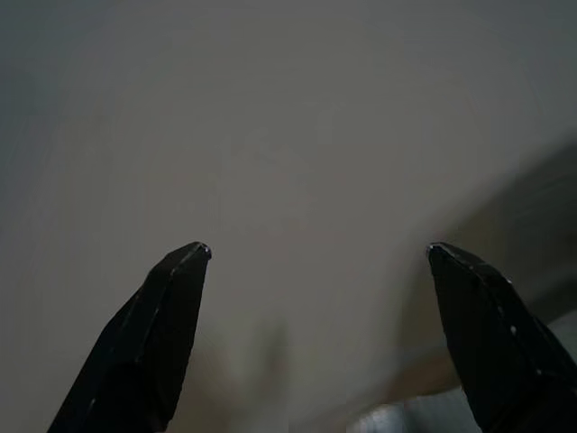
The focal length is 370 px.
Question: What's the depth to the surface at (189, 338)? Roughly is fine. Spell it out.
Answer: Nine centimetres

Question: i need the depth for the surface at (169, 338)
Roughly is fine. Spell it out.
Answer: Eight centimetres

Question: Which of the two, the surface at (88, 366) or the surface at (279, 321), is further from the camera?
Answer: The surface at (279, 321)

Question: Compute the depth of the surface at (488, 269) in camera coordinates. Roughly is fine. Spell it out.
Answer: Nine centimetres

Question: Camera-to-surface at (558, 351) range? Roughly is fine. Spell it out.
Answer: Seven centimetres

